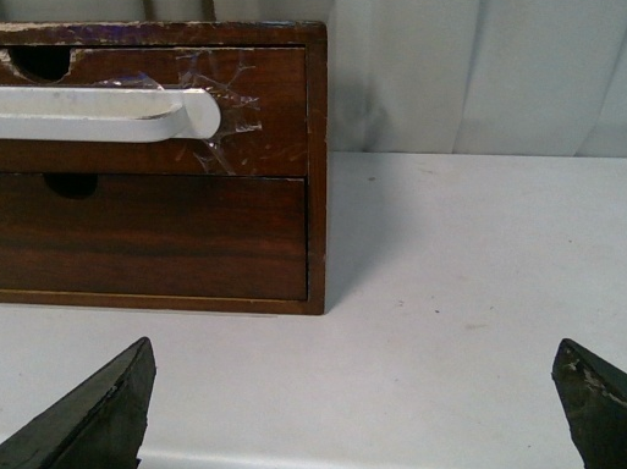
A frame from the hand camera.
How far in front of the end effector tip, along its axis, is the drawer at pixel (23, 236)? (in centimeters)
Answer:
24.0 centimeters
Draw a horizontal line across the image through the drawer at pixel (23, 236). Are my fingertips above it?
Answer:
no
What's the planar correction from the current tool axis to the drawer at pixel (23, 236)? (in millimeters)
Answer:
left: 220 millimeters; down: 109 millimeters
